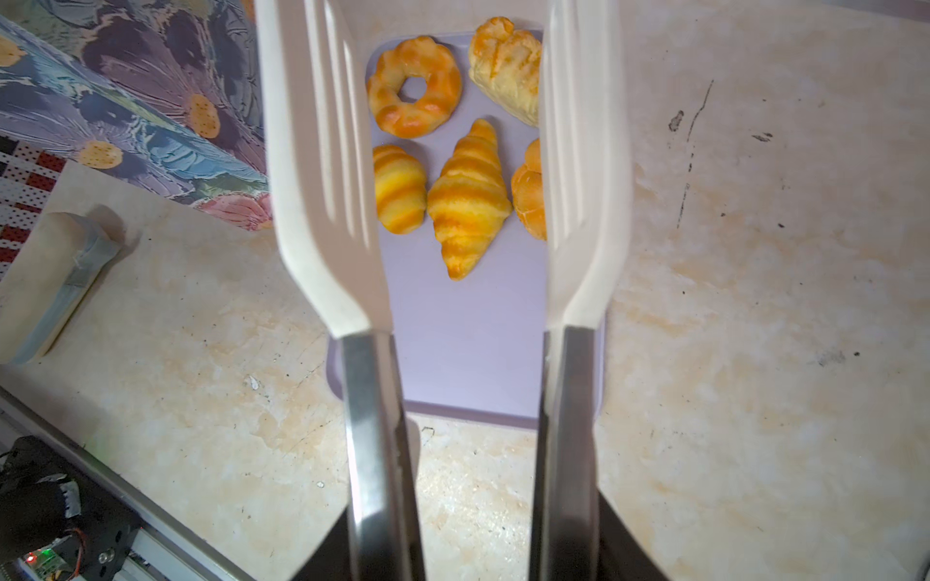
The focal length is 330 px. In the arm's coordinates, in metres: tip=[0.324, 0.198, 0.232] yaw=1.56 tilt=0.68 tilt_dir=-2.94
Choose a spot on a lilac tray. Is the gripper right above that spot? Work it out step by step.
Lilac tray: at (470, 328)
Where the gripper would land: (506, 389)
Offset right in the picture ≈ -0.034 m
Offset up in the picture ≈ 0.054 m
Picture right, in the arm's axes = (cos(yaw), sin(yaw)) = (cos(1.56), sin(1.56)) = (0.011, 1.000)
Picture up, in the arm's axes = (-sin(yaw), cos(yaw)) = (-1.000, 0.011)
Move = offset right · picture right + offset up · picture up = -0.034 · (0.011, 1.000) + 0.054 · (-1.000, 0.011) = (-0.054, -0.033) m
Target = tip + move = (0.324, 0.198) + (-0.054, -0.033) = (0.270, 0.165) m
Length of the move = √((-0.054)² + (-0.033)²) = 0.063 m
Lined up (within 0.02 m)? 0.063 ≥ 0.02, so no
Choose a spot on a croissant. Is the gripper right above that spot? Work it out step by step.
Croissant: at (470, 208)
Where the gripper would land: (506, 389)
Offset right in the picture ≈ -0.026 m
Offset up in the picture ≈ 0.149 m
Picture right, in the arm's axes = (cos(yaw), sin(yaw)) = (cos(1.56), sin(1.56)) = (0.011, 1.000)
Picture up, in the arm's axes = (-sin(yaw), cos(yaw)) = (-1.000, 0.011)
Move = offset right · picture right + offset up · picture up = -0.026 · (0.011, 1.000) + 0.149 · (-1.000, 0.011) = (-0.149, -0.024) m
Target = tip + move = (0.324, 0.198) + (-0.149, -0.024) = (0.175, 0.174) m
Length of the move = √((-0.149)² + (-0.024)²) = 0.151 m
Lined up (within 0.02 m)? 0.151 ≥ 0.02, so no
